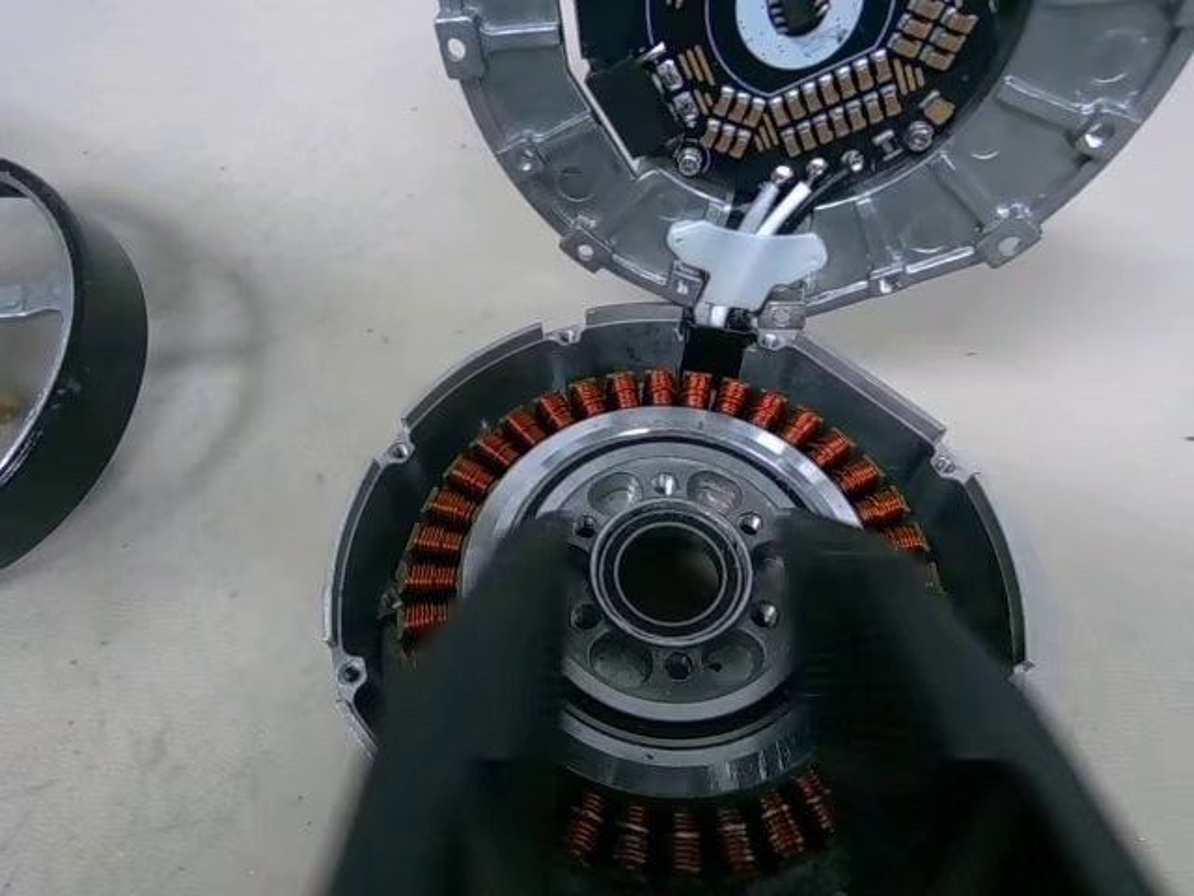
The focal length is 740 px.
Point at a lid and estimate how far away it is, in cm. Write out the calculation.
Position in the image: (915, 135)
Opposite edges: (500, 161), (1107, 161)
Size in pixels = 1107 − 500 = 607 px
Physical size ≈ 8.5 cm
Distance = focal length × physical size ÷ size in pixels = 740 × 8.5 ÷ 607 = 10.4 cm
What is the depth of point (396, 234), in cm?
17.6
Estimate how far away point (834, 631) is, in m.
0.077
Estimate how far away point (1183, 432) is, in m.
0.134
